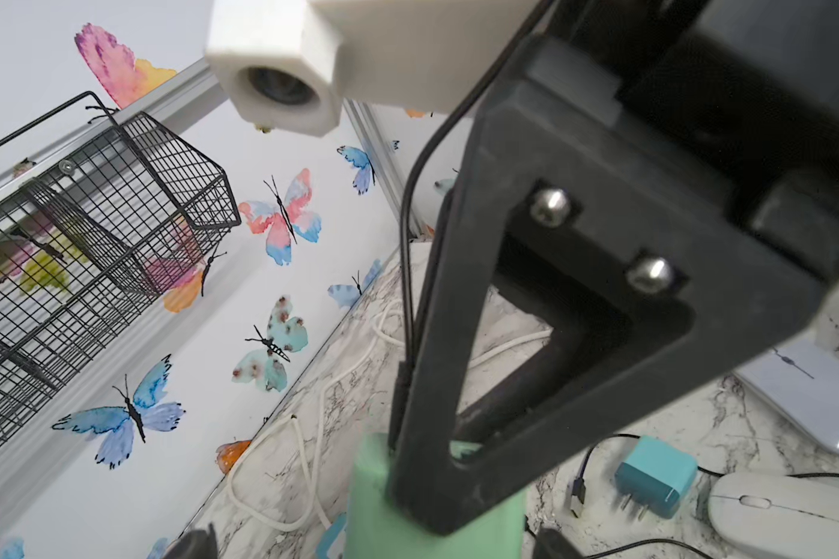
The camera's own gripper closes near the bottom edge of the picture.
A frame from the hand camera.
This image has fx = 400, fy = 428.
Q: What's the horizontal offset of the plug at (656,472) from the tool tip in this view (centimeters)? No need to be exact. Return JSON. Use signs: + is right.
A: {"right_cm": 23}
Q: How much further along its pointing direction must the tool tip go to reach the level of the plug at (656,472) (centimeters)? No need to be exact. Return JSON.
A: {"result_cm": 17}
